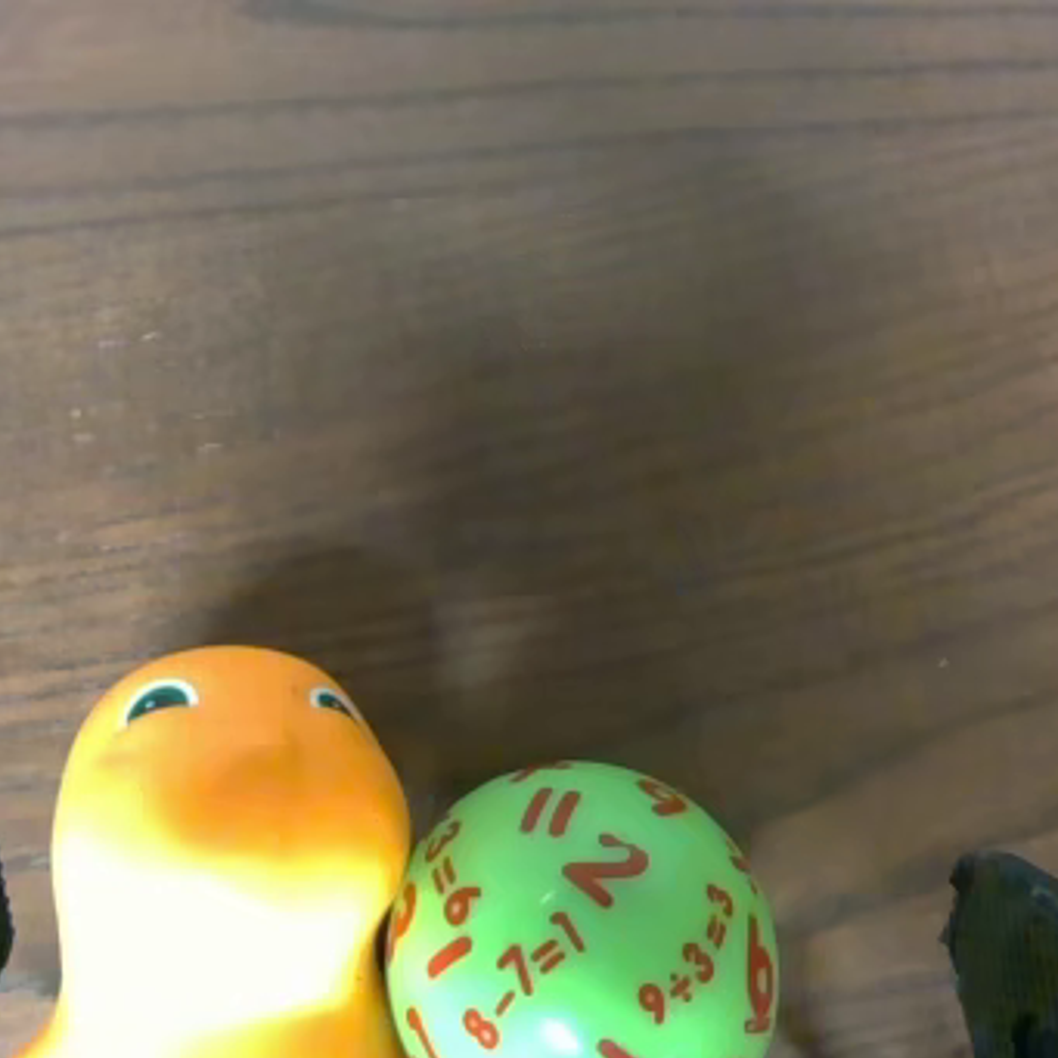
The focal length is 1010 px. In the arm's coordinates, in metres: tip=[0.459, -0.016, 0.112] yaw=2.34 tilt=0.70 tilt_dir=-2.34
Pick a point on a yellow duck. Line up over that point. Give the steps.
Yellow duck: at (234, 811)
Where the gripper would land: (481, 888)
Error right in the image ≈ -0.038 m
Error up in the image ≈ 0.010 m
Image right, in the arm's axes = (cos(yaw), sin(yaw)) = (cos(2.34), sin(2.34)) = (-0.696, 0.718)
Image up, in the arm's axes = (-sin(yaw), cos(yaw)) = (-0.718, -0.696)
Move = error right × image right + error up × image up = -0.038 × (-0.696, 0.718) + 0.010 × (-0.718, -0.696) = (0.019, -0.034) m
Target = tip + move = (0.459, -0.016) + (0.019, -0.034) = (0.478, -0.050) m
Distance to move = √(0.019² + (-0.034)²) = 0.039 m
Lined up already (within 0.02 m)? 0.039 ≥ 0.02, so no
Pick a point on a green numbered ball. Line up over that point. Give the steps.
Green numbered ball: at (584, 978)
Where the gripper would land: (481, 888)
Error right in the image ≈ 0.014 m
Error up in the image ≈ -0.012 m
Image right, in the arm's axes = (cos(yaw), sin(yaw)) = (cos(2.34), sin(2.34)) = (-0.696, 0.718)
Image up, in the arm's axes = (-sin(yaw), cos(yaw)) = (-0.718, -0.696)
Move = error right × image right + error up × image up = 0.014 × (-0.696, 0.718) + (-0.012) × (-0.718, -0.696) = (-0.001, 0.018) m
Target = tip + move = (0.459, -0.016) + (-0.001, 0.018) = (0.458, 0.002) m
Distance to move = √((-0.001)² + 0.018²) = 0.018 m
Lined up already (within 0.02 m)? 0.018 < 0.02, so yes
